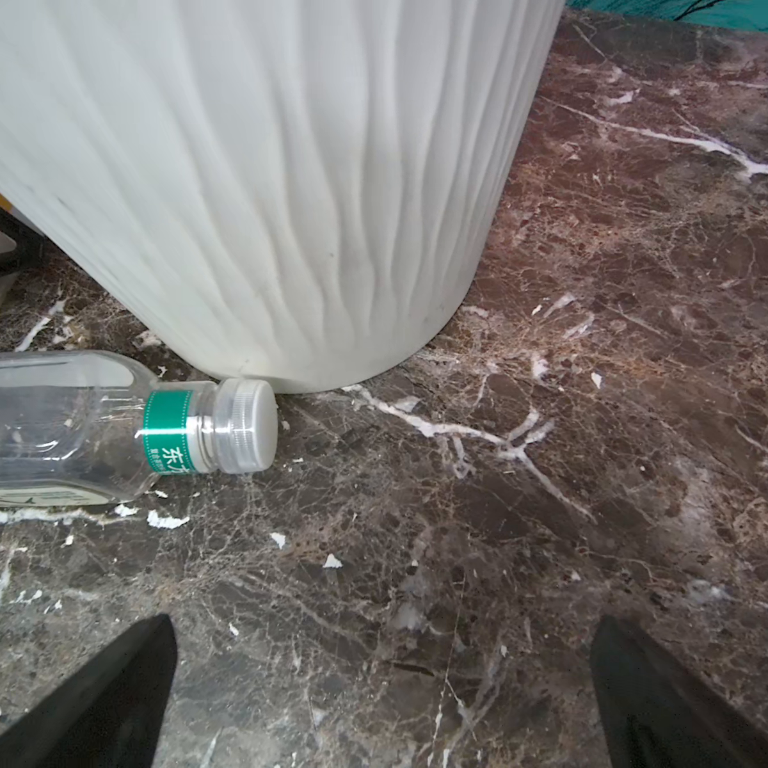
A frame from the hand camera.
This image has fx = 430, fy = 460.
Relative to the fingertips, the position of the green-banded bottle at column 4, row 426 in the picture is higher.
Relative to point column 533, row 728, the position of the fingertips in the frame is higher.
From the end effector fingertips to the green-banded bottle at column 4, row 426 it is 18 cm.
